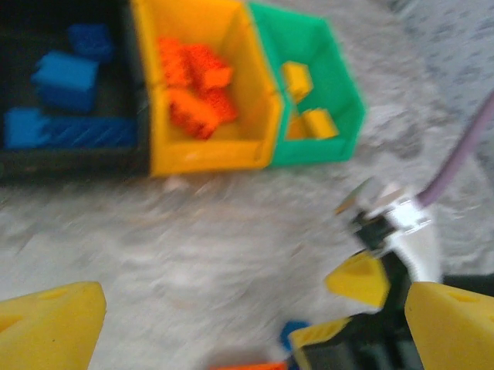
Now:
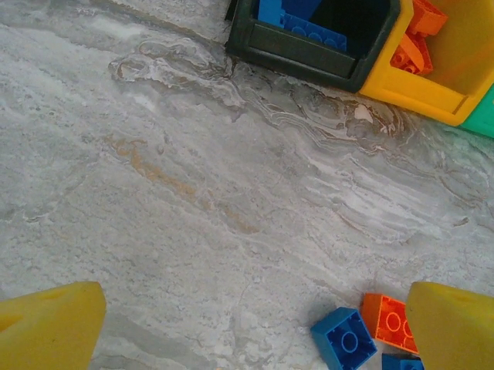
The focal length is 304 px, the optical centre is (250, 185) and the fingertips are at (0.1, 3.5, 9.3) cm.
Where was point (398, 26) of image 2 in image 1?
[156, 114]
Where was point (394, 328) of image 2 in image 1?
out of view
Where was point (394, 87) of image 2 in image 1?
[183, 159]
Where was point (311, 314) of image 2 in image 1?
out of view
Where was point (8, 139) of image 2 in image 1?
out of view
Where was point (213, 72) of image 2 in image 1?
out of view
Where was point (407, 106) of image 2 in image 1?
[209, 168]
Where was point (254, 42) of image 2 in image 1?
[11, 170]
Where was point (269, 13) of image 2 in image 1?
[22, 131]
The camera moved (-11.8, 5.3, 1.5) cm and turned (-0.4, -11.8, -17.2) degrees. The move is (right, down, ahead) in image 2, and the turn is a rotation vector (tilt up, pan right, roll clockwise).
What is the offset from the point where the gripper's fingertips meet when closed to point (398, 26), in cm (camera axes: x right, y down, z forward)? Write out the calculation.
Same point in image 1: (156, 114)
Lens distortion: small
With the camera's turn undone = (156, 114) rotated by (0.4, 11.8, 17.2) degrees = (245, 99)
Shift in x = 245 - 398 = -153 px
Pixels from centre = 245 - 250 = -5 px
Depth = (focal length * move right - pixels from centre * move ahead) / shift = (304 * (-11.8) - (-5) * 1.5) / (-153) = (-3587.2 - (-7.5)) / (-153) = -3579.7 / (-153) = 23.4 cm
Right of the camera: about 11.6 cm
Down from the camera: about -12.4 cm
Offset = (right, down, depth) - fingertips = (11.6, -12.4, 23.4) - (0.1, 3.5, 9.3) = (11.5, -15.9, 14.1) cm
Would closing now pinch that exact spot? no
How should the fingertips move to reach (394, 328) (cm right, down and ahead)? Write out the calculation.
Same point in image 1: out of view, so can't triangulate
Estimated depth: about 21.9 cm
Right of the camera: about 10.5 cm
Down from the camera: about 10.5 cm
Offset = (right, down, depth) - fingertips = (10.5, 10.5, 21.9) - (0.1, 3.5, 9.3) = (10.4, 7.0, 12.6) cm
Would closing now pinch that exact spot? no
